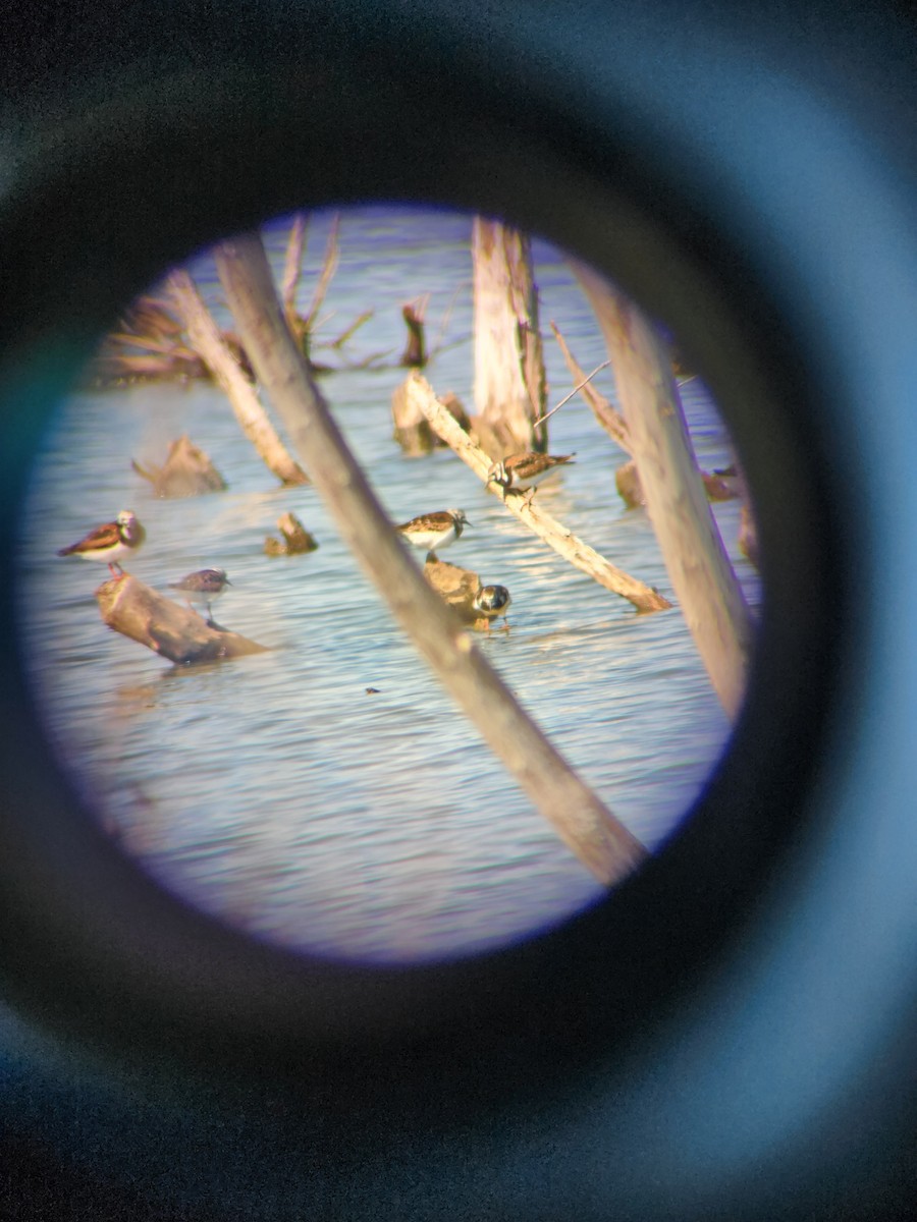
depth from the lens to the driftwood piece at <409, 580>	389.4 centimeters.
